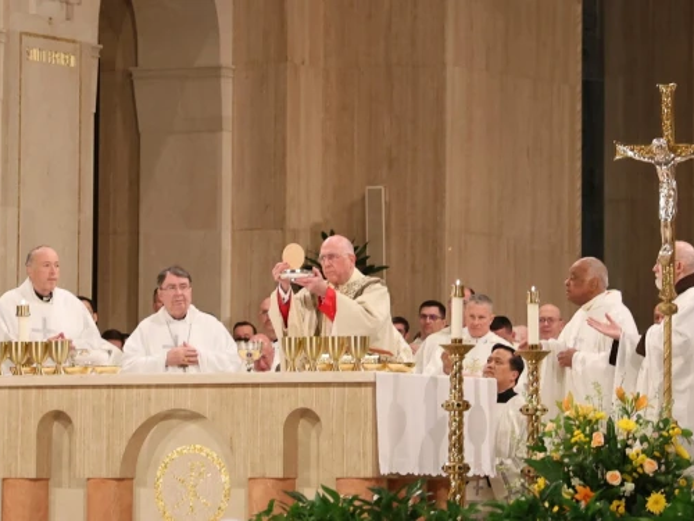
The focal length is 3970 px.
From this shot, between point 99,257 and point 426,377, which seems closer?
point 426,377

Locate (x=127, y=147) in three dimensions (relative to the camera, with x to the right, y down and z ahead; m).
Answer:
(-1.93, -0.99, 34.85)

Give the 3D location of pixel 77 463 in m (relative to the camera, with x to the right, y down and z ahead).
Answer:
(-1.27, 0.96, 18.74)

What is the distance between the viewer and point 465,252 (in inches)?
1340

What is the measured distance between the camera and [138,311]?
34378mm

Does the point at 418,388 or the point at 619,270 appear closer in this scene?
the point at 418,388

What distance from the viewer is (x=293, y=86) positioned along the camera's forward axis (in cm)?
3378

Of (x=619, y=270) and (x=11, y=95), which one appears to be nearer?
(x=11, y=95)

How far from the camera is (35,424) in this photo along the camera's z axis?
18.8 meters

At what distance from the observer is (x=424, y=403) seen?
18.4 metres

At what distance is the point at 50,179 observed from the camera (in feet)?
95.3

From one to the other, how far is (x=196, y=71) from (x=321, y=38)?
4.42 ft

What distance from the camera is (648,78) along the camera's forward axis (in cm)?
4109

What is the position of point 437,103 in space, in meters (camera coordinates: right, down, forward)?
(0.78, -1.34, 33.87)

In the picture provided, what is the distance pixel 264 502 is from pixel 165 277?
4.82 metres

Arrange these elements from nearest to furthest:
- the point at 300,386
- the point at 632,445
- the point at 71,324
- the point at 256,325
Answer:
the point at 632,445
the point at 300,386
the point at 71,324
the point at 256,325

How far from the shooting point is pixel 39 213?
94.6 feet

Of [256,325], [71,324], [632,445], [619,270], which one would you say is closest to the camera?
[632,445]

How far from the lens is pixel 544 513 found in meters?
12.5

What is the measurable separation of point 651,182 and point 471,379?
21.6 m

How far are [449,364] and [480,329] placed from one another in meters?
3.47

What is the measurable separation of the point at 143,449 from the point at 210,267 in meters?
14.7

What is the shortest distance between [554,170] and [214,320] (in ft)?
42.2
